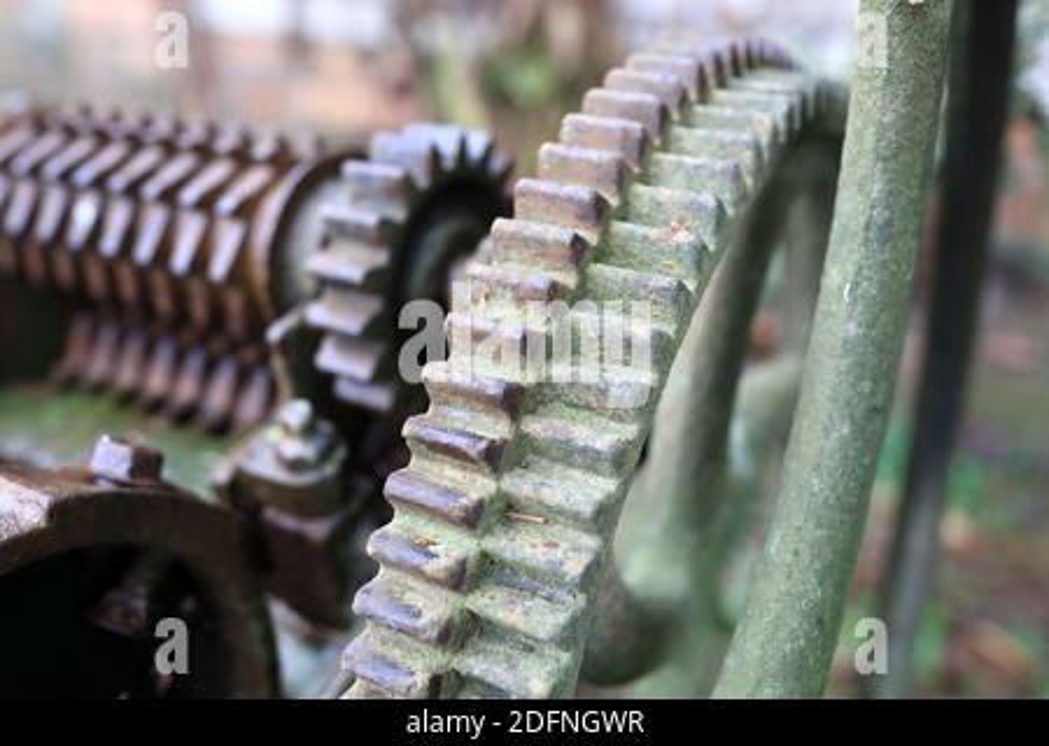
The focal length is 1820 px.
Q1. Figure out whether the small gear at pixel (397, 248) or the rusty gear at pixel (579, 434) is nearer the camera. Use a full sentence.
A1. Comparing how far the rusty gear at pixel (579, 434) and the small gear at pixel (397, 248) are from the camera, the nearer is the rusty gear.

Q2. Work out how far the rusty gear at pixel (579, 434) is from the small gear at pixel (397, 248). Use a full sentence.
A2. The segment joining the rusty gear at pixel (579, 434) and the small gear at pixel (397, 248) has a length of 24.6 cm.

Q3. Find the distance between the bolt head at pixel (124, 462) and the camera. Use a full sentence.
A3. The z-distance from the camera to the bolt head at pixel (124, 462) is 76.9 cm.

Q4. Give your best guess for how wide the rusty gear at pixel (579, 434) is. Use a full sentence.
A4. Edge to edge, the rusty gear at pixel (579, 434) spans 8.4 cm.

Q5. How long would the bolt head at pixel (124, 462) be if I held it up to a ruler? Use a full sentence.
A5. Physically, the bolt head at pixel (124, 462) is about 3.0 cm in length.

